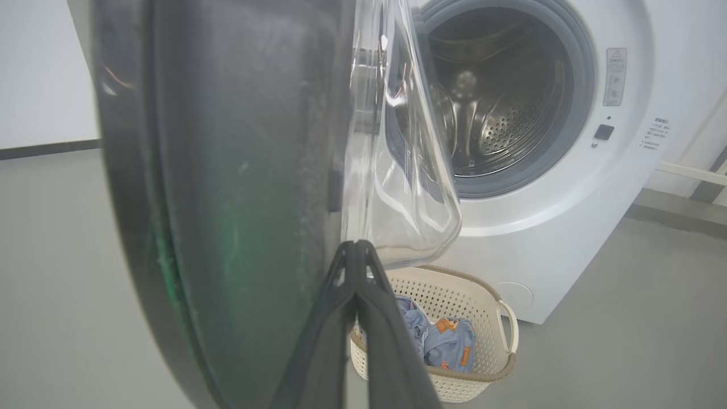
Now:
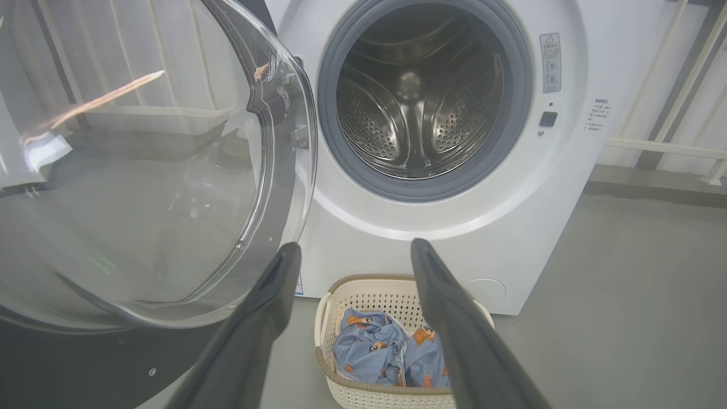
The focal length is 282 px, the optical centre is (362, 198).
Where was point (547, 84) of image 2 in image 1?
[607, 98]
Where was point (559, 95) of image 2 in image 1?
[618, 110]
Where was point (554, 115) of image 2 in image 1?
[610, 128]
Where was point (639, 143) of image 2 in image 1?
[698, 172]
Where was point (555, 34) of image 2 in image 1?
[623, 49]
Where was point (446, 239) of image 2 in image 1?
[481, 237]
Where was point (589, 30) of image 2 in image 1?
[659, 49]
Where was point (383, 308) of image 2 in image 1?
[409, 294]
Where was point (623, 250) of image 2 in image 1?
[662, 281]
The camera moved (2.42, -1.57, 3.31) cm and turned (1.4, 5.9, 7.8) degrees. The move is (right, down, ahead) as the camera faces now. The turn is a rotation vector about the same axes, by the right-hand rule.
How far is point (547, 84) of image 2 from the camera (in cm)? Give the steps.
In image 1: (607, 98)
Lens distortion: too large to triangulate
Depth by eye ~ 40.4 cm
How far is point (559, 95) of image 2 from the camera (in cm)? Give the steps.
In image 1: (618, 110)
Lens distortion: too large to triangulate
Depth by eye ~ 40.8 cm
